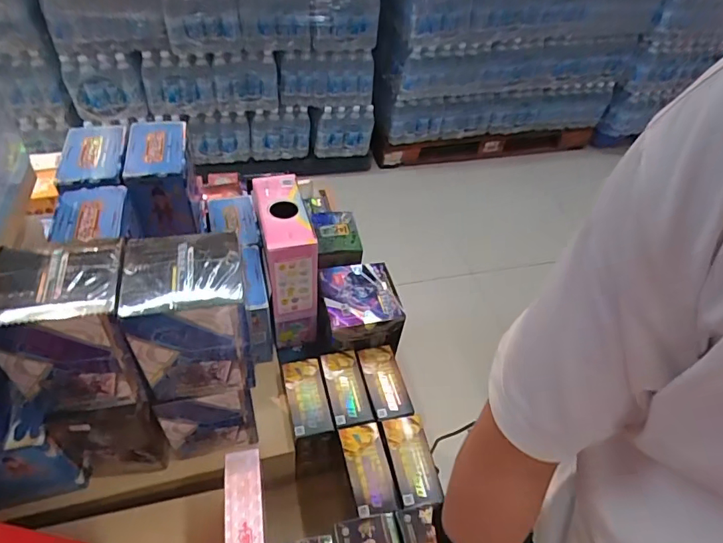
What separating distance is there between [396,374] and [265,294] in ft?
0.783

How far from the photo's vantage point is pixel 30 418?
0.516 metres

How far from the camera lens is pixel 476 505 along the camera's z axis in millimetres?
396

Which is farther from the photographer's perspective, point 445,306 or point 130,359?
point 445,306

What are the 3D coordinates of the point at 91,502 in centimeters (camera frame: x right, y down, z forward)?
(-35.4, 30.2, 61.6)

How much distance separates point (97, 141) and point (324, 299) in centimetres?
37.9

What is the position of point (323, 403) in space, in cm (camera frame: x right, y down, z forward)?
(-5.6, 19.2, 69.3)

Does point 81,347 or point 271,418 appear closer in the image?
point 81,347

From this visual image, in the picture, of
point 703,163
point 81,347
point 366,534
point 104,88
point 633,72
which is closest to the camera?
point 703,163

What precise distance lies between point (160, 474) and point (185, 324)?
0.323m

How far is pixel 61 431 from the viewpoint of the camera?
0.523 metres

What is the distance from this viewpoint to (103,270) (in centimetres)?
43.3

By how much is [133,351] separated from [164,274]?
0.081 meters

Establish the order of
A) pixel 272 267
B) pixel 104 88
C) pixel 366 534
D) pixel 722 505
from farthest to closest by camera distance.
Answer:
pixel 104 88
pixel 272 267
pixel 366 534
pixel 722 505

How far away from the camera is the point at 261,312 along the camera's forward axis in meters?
0.658

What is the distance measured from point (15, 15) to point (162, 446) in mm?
1446

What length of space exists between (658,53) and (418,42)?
3.543ft

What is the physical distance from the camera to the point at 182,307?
423 mm

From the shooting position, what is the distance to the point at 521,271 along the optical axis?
1860 mm

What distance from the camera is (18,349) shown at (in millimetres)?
412

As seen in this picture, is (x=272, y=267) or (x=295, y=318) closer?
(x=272, y=267)

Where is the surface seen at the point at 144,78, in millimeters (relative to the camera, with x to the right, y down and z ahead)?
(-744, -661, 1590)

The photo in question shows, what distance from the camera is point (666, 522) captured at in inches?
11.19
